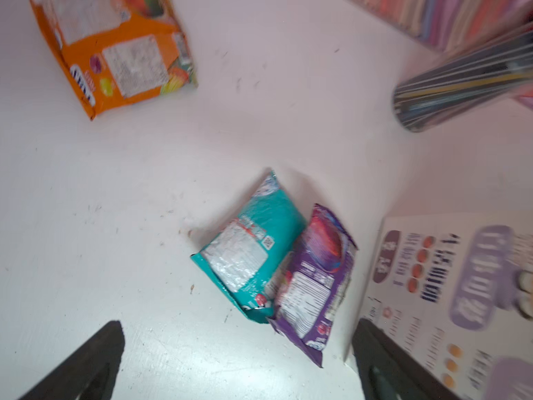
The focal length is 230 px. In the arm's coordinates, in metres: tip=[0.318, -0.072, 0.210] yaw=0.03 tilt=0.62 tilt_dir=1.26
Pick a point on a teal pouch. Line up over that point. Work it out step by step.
Teal pouch: pixel (239, 260)
Going straight down, the gripper lands at: (193, 267)
Offset right in the picture ≈ 0.048 m
Offset up in the picture ≈ 0.011 m
Picture right, in the arm's axes = (cos(yaw), sin(yaw)) = (cos(0.03), sin(0.03)) = (1.000, 0.030)
Picture up, in the arm's axes = (-sin(yaw), cos(yaw)) = (-0.030, 1.000)
Move = offset right × picture right + offset up × picture up = 0.048 × (1.000, 0.030) + 0.011 × (-0.030, 1.000) = (0.048, 0.012) m
Target = tip + move = (0.318, -0.072) + (0.048, 0.012) = (0.366, -0.060) m
Length of the move = √(0.048² + 0.012²) = 0.049 m
Lined up to begin with (within 0.02 m)? 0.049 ≥ 0.02, so no
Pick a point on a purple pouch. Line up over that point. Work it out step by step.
Purple pouch: pixel (313, 287)
Going straight down, the gripper lands at: (193, 267)
Offset right in the picture ≈ 0.125 m
Offset up in the picture ≈ -0.017 m
Picture right, in the arm's axes = (cos(yaw), sin(yaw)) = (cos(0.03), sin(0.03)) = (1.000, 0.030)
Picture up, in the arm's axes = (-sin(yaw), cos(yaw)) = (-0.030, 1.000)
Move = offset right × picture right + offset up × picture up = 0.125 × (1.000, 0.030) + (-0.017) × (-0.030, 1.000) = (0.126, -0.013) m
Target = tip + move = (0.318, -0.072) + (0.126, -0.013) = (0.444, -0.085) m
Length of the move = √(0.126² + (-0.013)²) = 0.127 m
Lined up to begin with (within 0.02 m)? 0.127 ≥ 0.02, so no
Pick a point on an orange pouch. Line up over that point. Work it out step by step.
Orange pouch: pixel (117, 44)
Going straight down, the gripper lands at: (193, 267)
Offset right in the picture ≈ -0.090 m
Offset up in the picture ≈ 0.236 m
Picture right, in the arm's axes = (cos(yaw), sin(yaw)) = (cos(0.03), sin(0.03)) = (1.000, 0.030)
Picture up, in the arm's axes = (-sin(yaw), cos(yaw)) = (-0.030, 1.000)
Move = offset right × picture right + offset up × picture up = -0.090 × (1.000, 0.030) + 0.236 × (-0.030, 1.000) = (-0.097, 0.233) m
Target = tip + move = (0.318, -0.072) + (-0.097, 0.233) = (0.221, 0.161) m
Length of the move = √((-0.097)² + 0.233²) = 0.252 m
Lined up to begin with (within 0.02 m)? 0.252 ≥ 0.02, so no
